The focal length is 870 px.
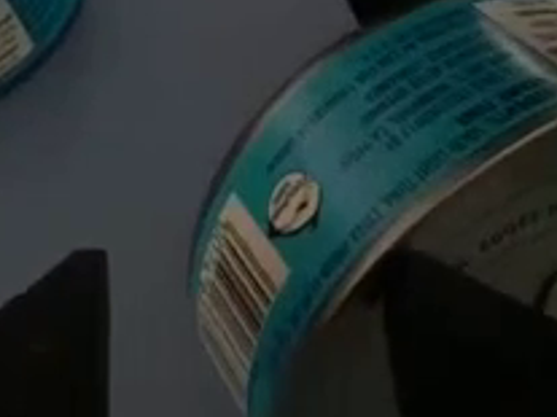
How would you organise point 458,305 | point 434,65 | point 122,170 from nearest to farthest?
point 458,305 → point 434,65 → point 122,170

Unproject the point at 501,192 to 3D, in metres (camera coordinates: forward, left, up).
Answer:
(0.110, -0.026, 0.002)

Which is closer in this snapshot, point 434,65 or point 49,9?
point 434,65

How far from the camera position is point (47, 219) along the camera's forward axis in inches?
8.43

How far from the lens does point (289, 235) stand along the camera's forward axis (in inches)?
4.43

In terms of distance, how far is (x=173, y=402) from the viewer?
185mm

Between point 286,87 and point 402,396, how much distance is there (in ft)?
0.142

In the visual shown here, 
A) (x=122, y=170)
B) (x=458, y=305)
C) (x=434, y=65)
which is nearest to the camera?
(x=458, y=305)

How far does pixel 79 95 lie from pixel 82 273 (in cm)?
14.5

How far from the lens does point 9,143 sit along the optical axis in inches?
8.99

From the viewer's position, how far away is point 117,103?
229mm

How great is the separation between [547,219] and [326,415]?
3.9 centimetres

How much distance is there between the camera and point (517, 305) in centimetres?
9.3

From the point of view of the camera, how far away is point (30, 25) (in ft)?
0.750

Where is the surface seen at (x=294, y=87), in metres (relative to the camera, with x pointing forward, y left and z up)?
(0.120, -0.002, 0.017)

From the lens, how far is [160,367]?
0.190 metres

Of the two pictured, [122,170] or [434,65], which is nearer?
[434,65]

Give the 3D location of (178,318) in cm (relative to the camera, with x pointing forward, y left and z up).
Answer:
(19.5, 2.3, -2.4)

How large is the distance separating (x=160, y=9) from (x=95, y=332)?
0.560ft

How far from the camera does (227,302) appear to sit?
121mm

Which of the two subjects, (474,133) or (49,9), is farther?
(49,9)

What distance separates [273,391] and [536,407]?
0.046 meters

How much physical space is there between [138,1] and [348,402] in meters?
0.158
